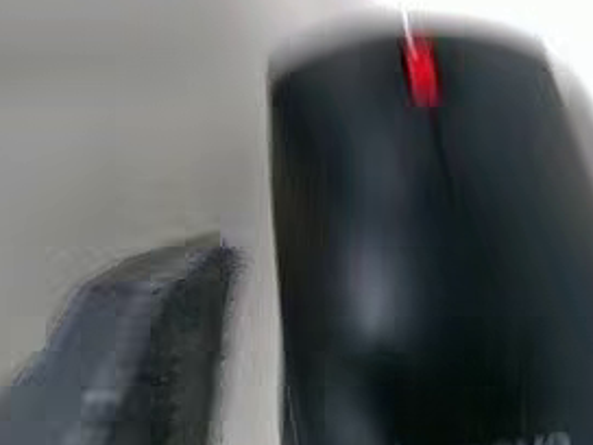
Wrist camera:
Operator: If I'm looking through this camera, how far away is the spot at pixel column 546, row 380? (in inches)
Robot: Approx. 5.1 inches.
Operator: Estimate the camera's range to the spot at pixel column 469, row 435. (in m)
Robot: Approx. 0.124 metres.
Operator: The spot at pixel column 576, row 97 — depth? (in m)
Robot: Approx. 0.180 metres.
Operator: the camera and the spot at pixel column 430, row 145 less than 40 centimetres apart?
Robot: Yes.
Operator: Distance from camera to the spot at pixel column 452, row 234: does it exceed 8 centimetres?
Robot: Yes.
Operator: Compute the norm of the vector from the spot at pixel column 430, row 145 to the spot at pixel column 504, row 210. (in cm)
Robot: Approx. 1.8 centimetres.
